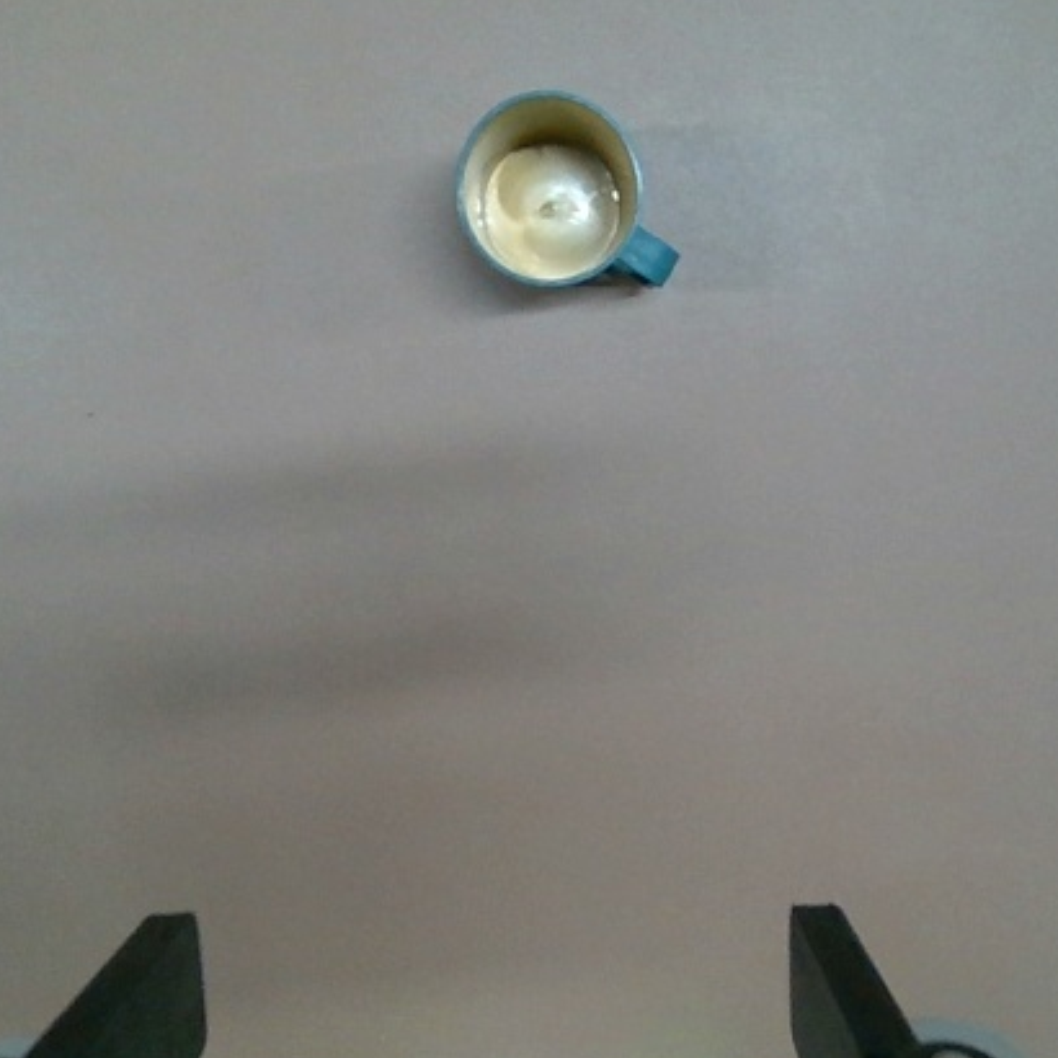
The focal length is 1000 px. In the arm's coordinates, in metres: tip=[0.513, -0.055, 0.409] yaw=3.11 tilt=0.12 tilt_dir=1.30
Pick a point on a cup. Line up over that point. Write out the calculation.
Cup: at (545, 169)
Going straight down, the gripper lands at: (560, 492)
Error right in the image ≈ -0.005 m
Error up in the image ≈ 0.173 m
Image right, in the arm's axes = (cos(yaw), sin(yaw)) = (cos(3.11), sin(3.11)) = (-1.000, 0.032)
Image up, in the arm's axes = (-sin(yaw), cos(yaw)) = (-0.032, -1.000)
Move = error right × image right + error up × image up = -0.005 × (-1.000, 0.032) + 0.173 × (-0.032, -1.000) = (-0.001, -0.173) m
Target = tip + move = (0.513, -0.055) + (-0.001, -0.173) = (0.512, -0.228) m
Length of the move = √((-0.001)² + (-0.173)²) = 0.173 m
Lined up to begin with (within 0.02 m)? 0.173 ≥ 0.02, so no
